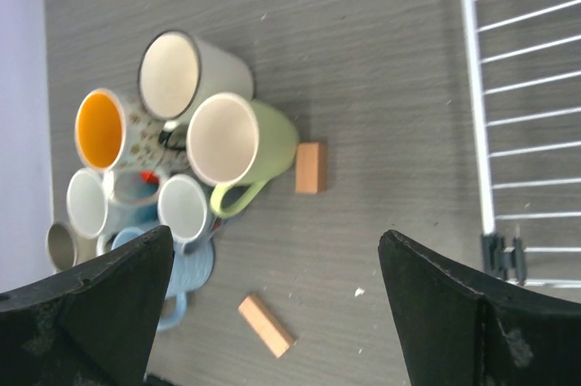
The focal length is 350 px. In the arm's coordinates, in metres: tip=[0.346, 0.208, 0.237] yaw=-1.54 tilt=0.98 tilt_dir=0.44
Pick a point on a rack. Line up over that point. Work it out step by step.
Rack: at (552, 142)
Where the gripper would land: (395, 212)
Gap right in the picture ≈ 0.123 m
Gap up in the picture ≈ 0.059 m
Picture right, in the arm's axes = (cos(yaw), sin(yaw)) = (cos(-1.54), sin(-1.54)) = (0.031, -1.000)
Picture up, in the arm's axes = (-sin(yaw), cos(yaw)) = (1.000, 0.031)
Move = gap right × picture right + gap up × picture up = 0.123 × (0.031, -1.000) + 0.059 × (1.000, 0.031) = (0.063, -0.121) m
Goal = tip + move = (0.346, 0.208) + (0.063, -0.121) = (0.409, 0.087) m
Distance to move = √(0.063² + (-0.121)²) = 0.136 m
Lined up already (within 0.02 m)? 0.136 ≥ 0.02, so no
